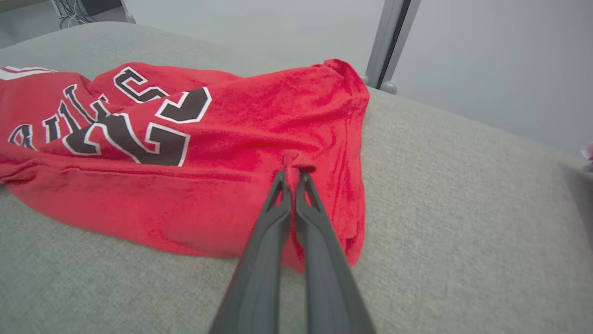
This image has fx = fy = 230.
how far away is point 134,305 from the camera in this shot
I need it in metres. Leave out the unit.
0.119
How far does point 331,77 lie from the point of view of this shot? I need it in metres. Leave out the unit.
0.229
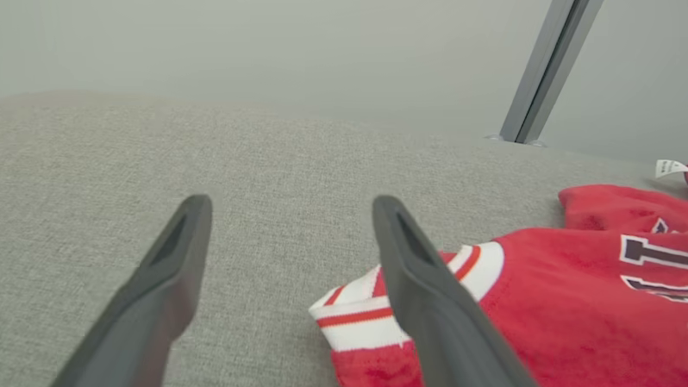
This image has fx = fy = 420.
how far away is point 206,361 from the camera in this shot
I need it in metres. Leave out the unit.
0.175
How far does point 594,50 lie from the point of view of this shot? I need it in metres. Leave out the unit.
0.628
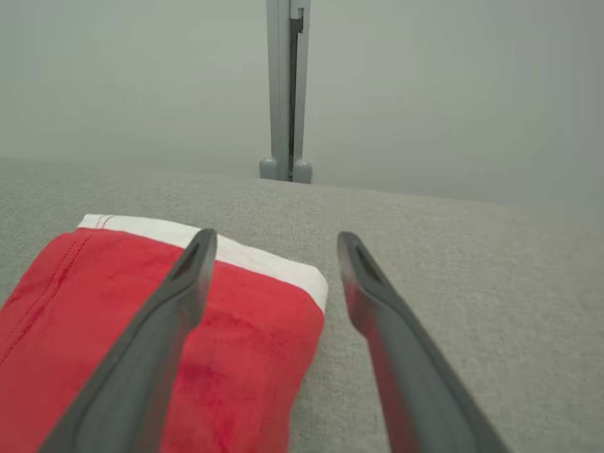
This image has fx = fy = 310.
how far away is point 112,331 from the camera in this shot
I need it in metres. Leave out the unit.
0.153
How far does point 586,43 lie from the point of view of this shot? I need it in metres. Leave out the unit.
0.428
